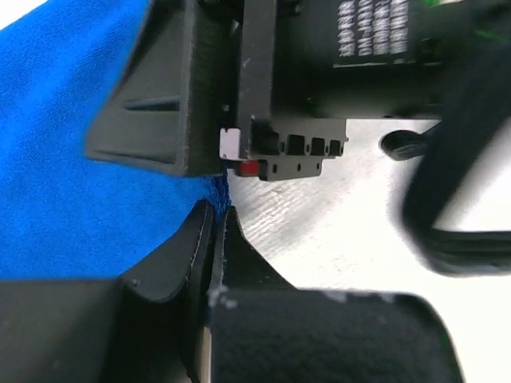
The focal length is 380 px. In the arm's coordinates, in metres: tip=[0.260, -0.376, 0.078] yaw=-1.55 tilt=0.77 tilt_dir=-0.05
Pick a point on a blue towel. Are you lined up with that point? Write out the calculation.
Blue towel: pixel (15, 206)
Going straight down, the gripper lands at: (214, 193)
Gap right in the picture ≈ -0.099 m
Gap up in the picture ≈ -0.007 m
Picture right, in the arm's axes = (cos(yaw), sin(yaw)) = (cos(-1.55), sin(-1.55)) = (0.021, -1.000)
Picture up, in the arm's axes = (-sin(yaw), cos(yaw)) = (1.000, 0.021)
Move = gap right × picture right + gap up × picture up = -0.099 × (0.021, -1.000) + (-0.007) × (1.000, 0.021) = (-0.009, 0.099) m
Target = tip + move = (0.260, -0.376) + (-0.009, 0.099) = (0.251, -0.277) m
Length of the move = √((-0.009)² + 0.099²) = 0.099 m
Lined up (within 0.02 m)? 0.099 ≥ 0.02, so no
